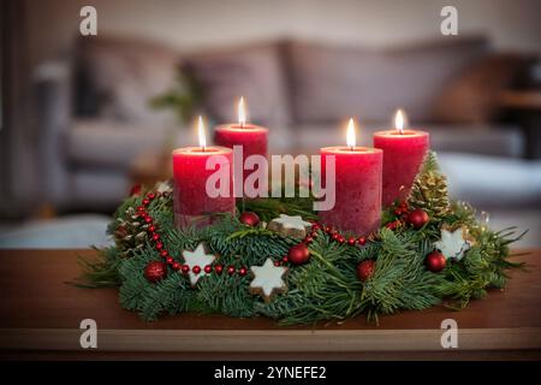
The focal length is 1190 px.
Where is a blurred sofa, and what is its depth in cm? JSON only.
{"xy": [274, 95], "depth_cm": 459.6}
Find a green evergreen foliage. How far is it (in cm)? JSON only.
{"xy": [310, 278], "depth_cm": 135.4}
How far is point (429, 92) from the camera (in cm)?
476.1
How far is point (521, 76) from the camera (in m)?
4.419
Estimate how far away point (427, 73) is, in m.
4.765
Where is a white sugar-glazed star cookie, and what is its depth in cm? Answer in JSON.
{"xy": [290, 226], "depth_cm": 137.6}
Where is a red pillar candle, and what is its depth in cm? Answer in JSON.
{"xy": [355, 187], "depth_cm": 137.0}
